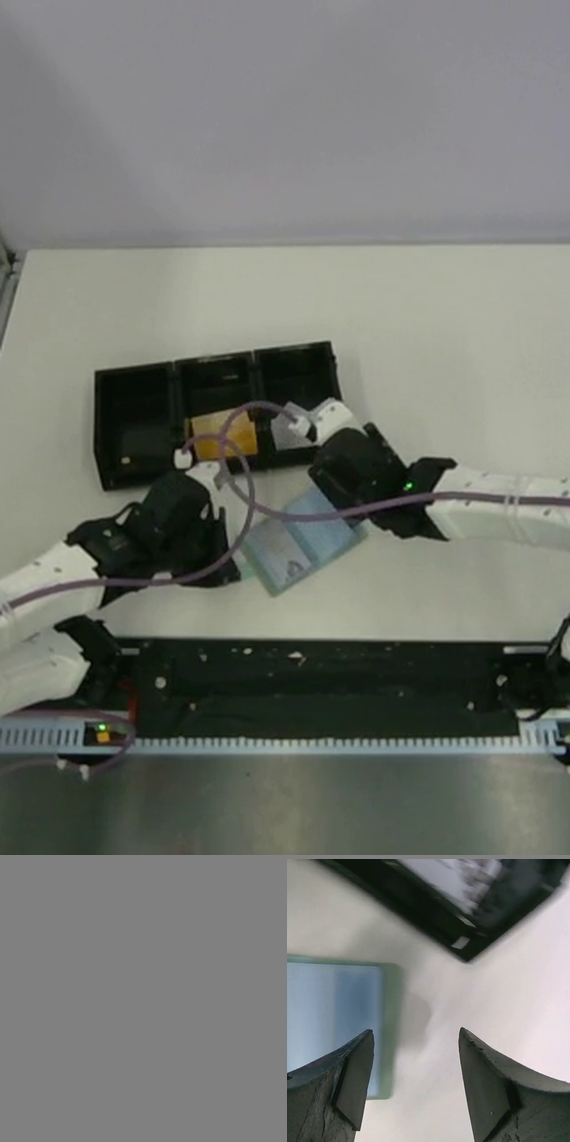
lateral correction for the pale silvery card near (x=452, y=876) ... Right.
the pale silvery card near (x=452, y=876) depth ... 160 mm.
